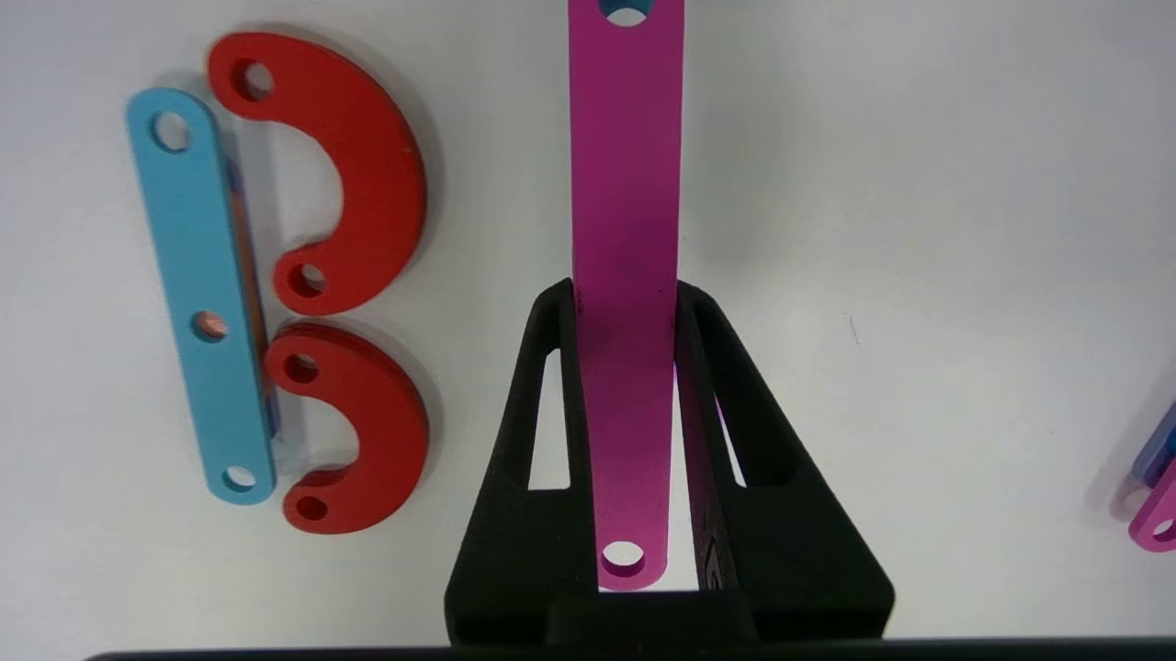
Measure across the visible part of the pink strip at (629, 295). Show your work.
True size ≈ 2.0 cm
Opposite edges: (574, 295), (676, 295)
Size in the image = 676 - 574 = 102 px
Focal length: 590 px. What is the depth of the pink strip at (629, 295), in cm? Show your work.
Depth = focal length × true size / size in the image = 590 × 2.0 / 102 = 11.6 cm
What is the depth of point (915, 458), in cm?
19.5
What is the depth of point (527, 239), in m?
0.164
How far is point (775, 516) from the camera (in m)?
0.075
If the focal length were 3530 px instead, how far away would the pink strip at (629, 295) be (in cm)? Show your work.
Depth = focal length × true size / size in the image = 3530 × 2.0 / 102 = 69.2 cm
